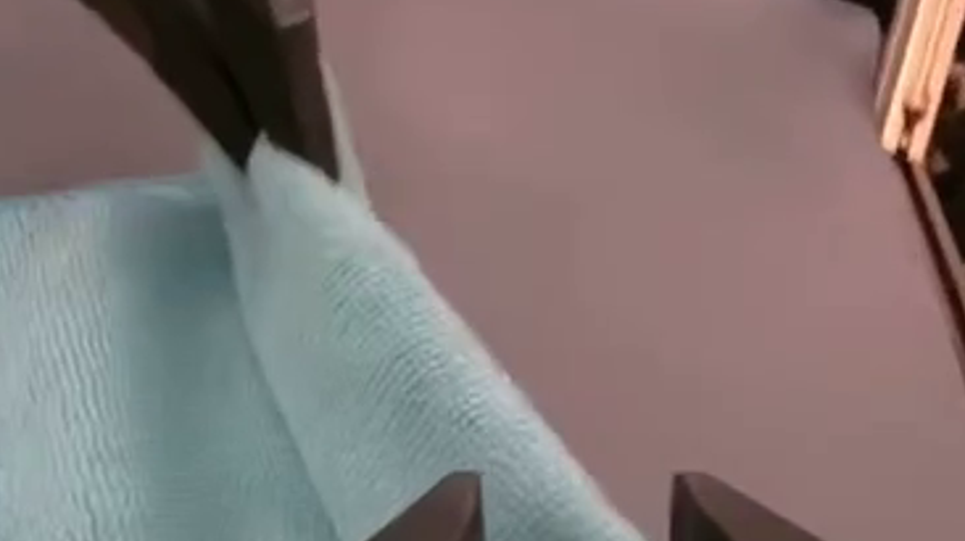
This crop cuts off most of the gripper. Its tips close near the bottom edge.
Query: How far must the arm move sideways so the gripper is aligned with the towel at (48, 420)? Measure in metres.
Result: Left: 0.100 m.
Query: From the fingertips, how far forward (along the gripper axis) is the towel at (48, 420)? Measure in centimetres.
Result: About 5.9 cm.
